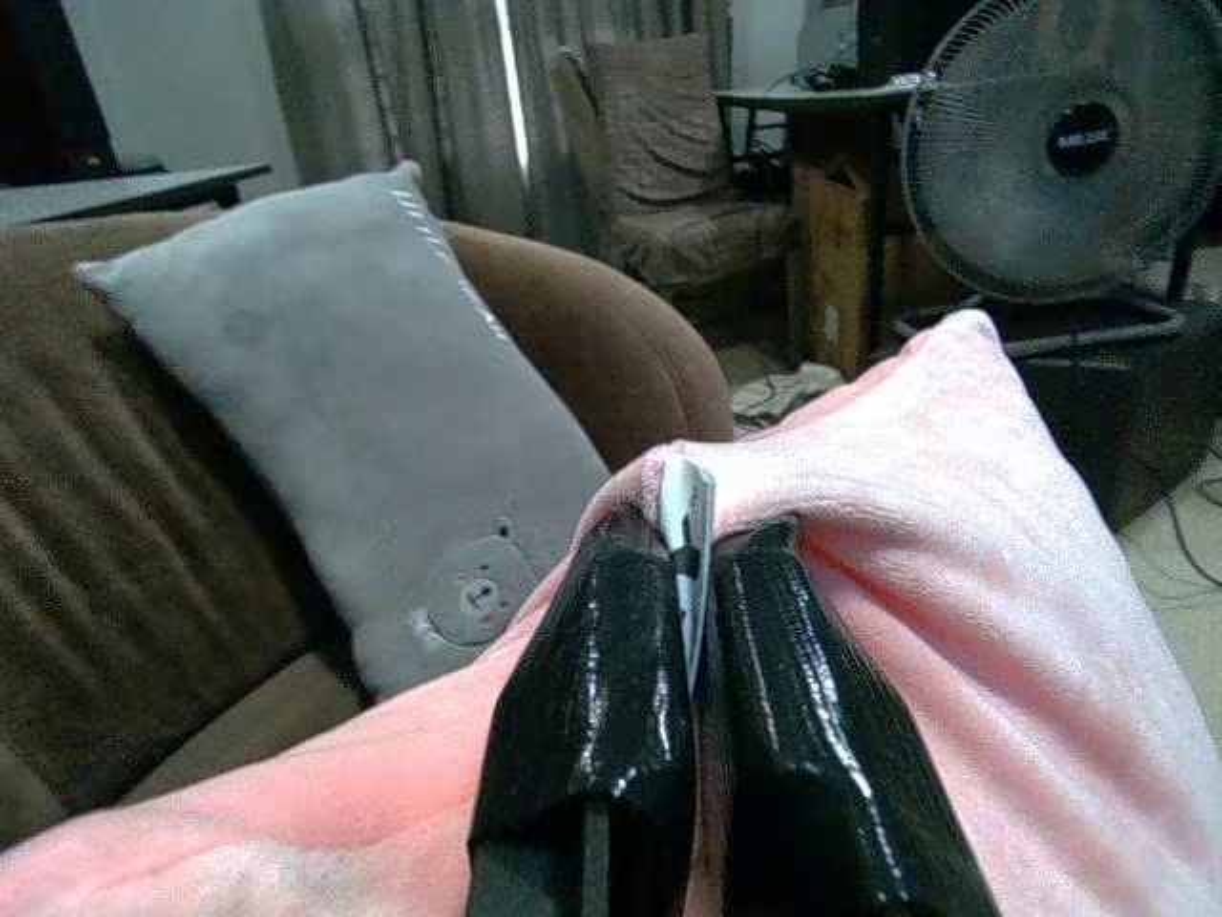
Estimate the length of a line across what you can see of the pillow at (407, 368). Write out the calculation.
Physical size ≈ 21.2 cm
Edges: (260, 473), (488, 312)
Size in pixels = √((488 - 260)² + (473 - 312)²) = 279 px
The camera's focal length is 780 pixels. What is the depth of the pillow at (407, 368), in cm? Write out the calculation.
Depth = focal length × physical size / size in pixels = 780 × 21.2 / 279 = 59.3 cm
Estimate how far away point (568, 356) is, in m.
0.718
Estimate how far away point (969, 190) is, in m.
1.181
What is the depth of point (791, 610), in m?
0.072
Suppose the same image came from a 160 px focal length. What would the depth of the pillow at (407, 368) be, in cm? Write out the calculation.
Depth = focal length × physical size / size in pixels = 160 × 21.2 / 279 = 12.2 cm
